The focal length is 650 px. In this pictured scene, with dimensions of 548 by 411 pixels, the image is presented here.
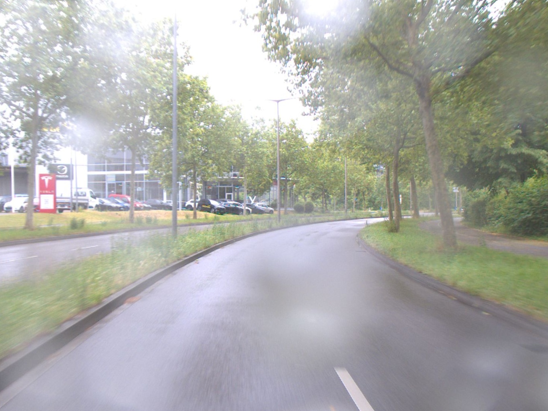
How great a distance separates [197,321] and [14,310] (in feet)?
9.03

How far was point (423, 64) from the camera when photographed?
70.9 ft

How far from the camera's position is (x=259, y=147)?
2889 inches

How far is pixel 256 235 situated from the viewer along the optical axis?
38.6m

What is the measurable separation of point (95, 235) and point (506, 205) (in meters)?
22.1

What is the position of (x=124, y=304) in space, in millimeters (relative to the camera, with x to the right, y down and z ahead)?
(-2439, 1538, 10401)

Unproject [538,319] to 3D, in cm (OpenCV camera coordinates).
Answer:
(371, 153, 930)

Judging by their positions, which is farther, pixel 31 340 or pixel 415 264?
pixel 415 264

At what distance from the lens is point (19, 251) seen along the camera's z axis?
2244cm

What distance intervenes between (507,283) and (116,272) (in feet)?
23.3

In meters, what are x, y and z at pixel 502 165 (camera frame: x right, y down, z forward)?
(15.22, -2.57, 44.15)

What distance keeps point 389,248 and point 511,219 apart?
14.8 meters

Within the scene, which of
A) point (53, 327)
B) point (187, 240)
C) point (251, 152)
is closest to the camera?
point (53, 327)

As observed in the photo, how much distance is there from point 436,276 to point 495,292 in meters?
3.33

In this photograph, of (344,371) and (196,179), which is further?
(196,179)

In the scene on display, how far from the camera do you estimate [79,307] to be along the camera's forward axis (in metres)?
8.55

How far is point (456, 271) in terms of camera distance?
14519mm

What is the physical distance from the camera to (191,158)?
57.2 metres

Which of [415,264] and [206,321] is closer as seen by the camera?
[206,321]

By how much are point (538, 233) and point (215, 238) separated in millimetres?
16457

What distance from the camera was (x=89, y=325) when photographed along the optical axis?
815 centimetres

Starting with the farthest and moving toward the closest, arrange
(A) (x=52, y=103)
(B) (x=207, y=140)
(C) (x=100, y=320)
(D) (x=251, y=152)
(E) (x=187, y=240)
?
(D) (x=251, y=152) → (B) (x=207, y=140) → (A) (x=52, y=103) → (E) (x=187, y=240) → (C) (x=100, y=320)

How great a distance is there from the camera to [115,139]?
136 ft
